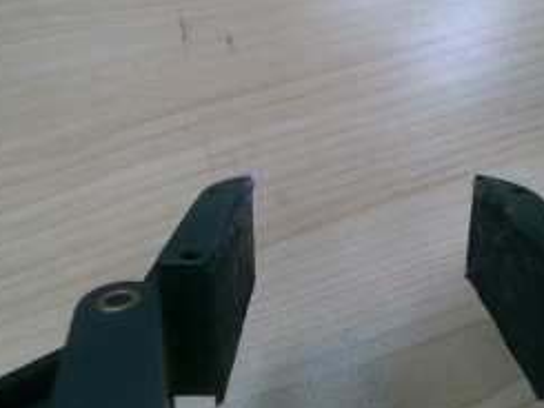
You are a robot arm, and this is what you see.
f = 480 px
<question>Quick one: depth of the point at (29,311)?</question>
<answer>From the viewpoint of this photo, the point at (29,311) is 15.5 centimeters away.</answer>
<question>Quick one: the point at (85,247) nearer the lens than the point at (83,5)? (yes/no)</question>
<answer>yes</answer>
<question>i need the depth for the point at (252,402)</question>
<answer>From where the picture was taken, the point at (252,402) is about 13.0 centimeters away.</answer>
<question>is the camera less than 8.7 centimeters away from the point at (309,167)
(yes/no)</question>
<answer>no</answer>
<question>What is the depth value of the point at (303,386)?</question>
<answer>Seen from the camera, the point at (303,386) lies at a depth of 13.0 centimeters.</answer>
